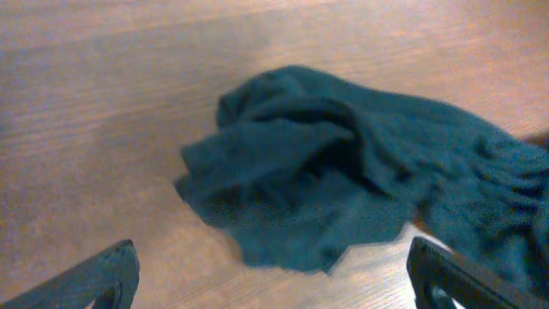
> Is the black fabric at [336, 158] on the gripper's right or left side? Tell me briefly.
From the hand's current position, the black fabric at [336, 158] is to the right.
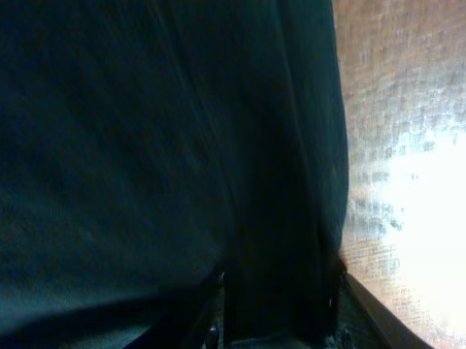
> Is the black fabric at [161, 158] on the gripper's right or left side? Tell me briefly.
From the hand's current position, the black fabric at [161, 158] is to the left.
